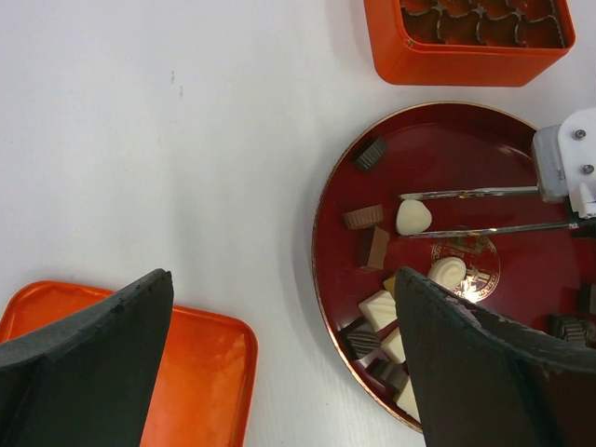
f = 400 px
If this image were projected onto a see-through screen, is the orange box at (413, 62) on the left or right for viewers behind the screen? Left.
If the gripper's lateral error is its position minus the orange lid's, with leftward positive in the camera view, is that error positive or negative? Negative.
